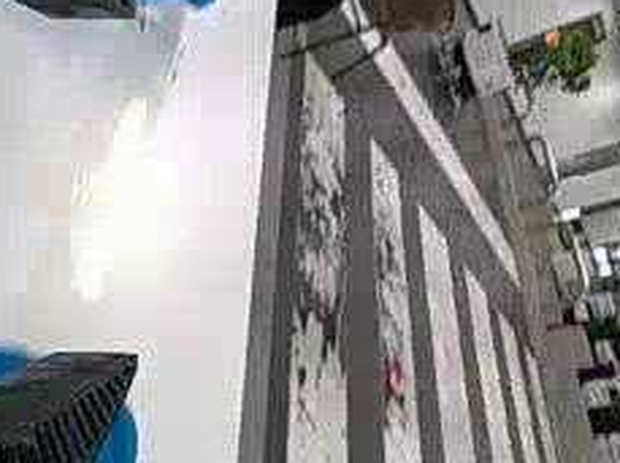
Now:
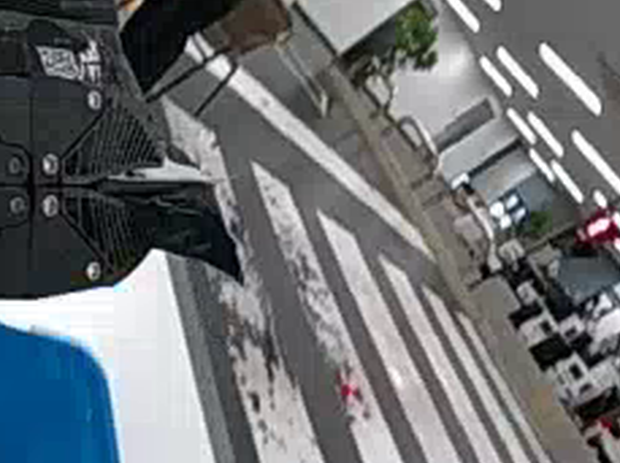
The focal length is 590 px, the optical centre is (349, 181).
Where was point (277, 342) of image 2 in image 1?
[340, 325]
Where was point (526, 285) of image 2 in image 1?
[606, 344]
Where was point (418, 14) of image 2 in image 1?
[583, 35]
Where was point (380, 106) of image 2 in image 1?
[514, 117]
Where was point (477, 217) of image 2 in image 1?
[577, 258]
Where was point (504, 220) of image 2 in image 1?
[604, 269]
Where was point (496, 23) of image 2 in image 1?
out of view
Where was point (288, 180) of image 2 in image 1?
[400, 166]
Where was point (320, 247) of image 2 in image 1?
[411, 243]
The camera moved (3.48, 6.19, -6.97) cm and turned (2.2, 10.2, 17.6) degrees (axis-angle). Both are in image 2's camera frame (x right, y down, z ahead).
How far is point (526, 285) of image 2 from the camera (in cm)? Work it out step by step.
Match in image 1: (606, 344)
Lens distortion: small
With the camera's turn undone = (606, 344) rotated by (-2.2, -10.2, -17.6) degrees = (529, 291)
Parallax in y = 291 − 285 = 6 px, too small to triangulate
Estimated depth ≈ 710.4 cm
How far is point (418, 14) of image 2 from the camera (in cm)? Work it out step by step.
Match in image 1: (583, 35)
Lens distortion: small
With the camera's turn undone = (583, 35) rotated by (-2.2, -10.2, -17.6) degrees = (421, 20)
Parallax in y = 20 − 14 = 6 px, too small to triangulate
Estimated depth ≈ 672.2 cm
